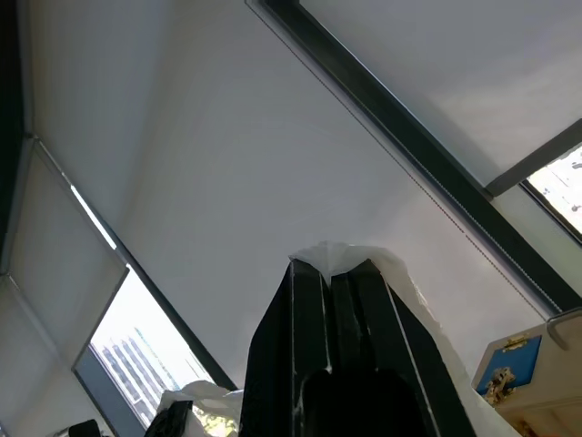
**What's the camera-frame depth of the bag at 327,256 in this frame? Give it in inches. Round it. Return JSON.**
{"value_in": 4}

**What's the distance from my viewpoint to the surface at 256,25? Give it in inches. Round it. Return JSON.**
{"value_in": 35}

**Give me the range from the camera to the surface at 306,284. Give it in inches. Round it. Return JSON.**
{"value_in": 3}

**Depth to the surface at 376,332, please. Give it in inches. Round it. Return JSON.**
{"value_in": 3}

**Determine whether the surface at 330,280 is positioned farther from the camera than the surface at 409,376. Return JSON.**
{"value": true}

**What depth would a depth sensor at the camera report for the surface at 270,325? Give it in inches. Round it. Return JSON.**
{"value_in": 3}

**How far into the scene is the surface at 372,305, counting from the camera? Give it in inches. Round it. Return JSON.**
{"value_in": 3}

